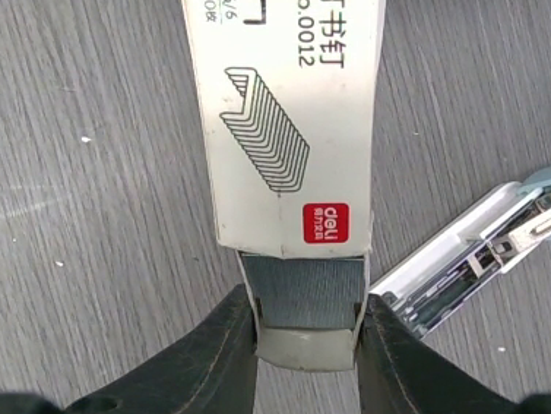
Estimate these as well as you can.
In this image, the depth of the point at [97, 341] is roughly 229 millimeters.
The point at [290, 135] and the point at [376, 145] sit about 165 millimeters from each other.
The z-distance from the camera to the point at [376, 145] is 258 millimeters.
The nearer to the camera, of the point at [290, 135] and the point at [85, 66], is the point at [290, 135].
The depth of the point at [474, 223] is 257 millimeters.
The point at [488, 236] is at a depth of 238 millimeters.
